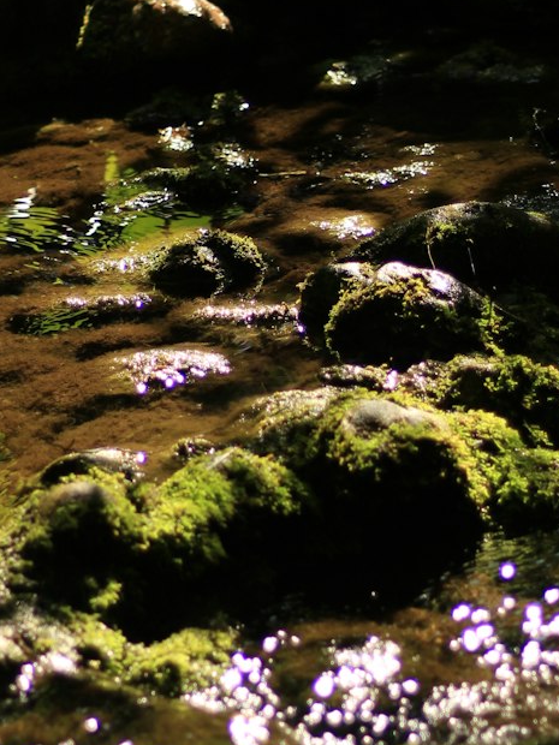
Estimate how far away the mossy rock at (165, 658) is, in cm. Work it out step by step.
Endpoints: (75, 651), (230, 661)
True size ≈ 31.9 cm
Apparent size = sqrt((230 - 75)^2 + (661 - 651)^2) = 155 px
Focal length ≈ 1510 px
Distance = focal length * true size / apparent size = 1510 * 31.9 / 155 = 310.8 cm
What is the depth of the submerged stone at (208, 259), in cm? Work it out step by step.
Endpoints: (149, 276), (264, 261)
True size ≈ 36.1 cm
Apparent size = sqrt((264 - 149)^2 + (276 - 261)^2) = 116 px
Distance = focal length * true size / apparent size = 1510 * 36.1 / 116 = 469.9 cm
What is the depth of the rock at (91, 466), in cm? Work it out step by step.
Endpoints: (44, 468), (145, 463)
True size ≈ 23.4 cm
Apparent size = sqrt((145 - 44)^2 + (468 - 463)^2) = 101 px
Distance = focal length * true size / apparent size = 1510 * 23.4 / 101 = 349.8 cm
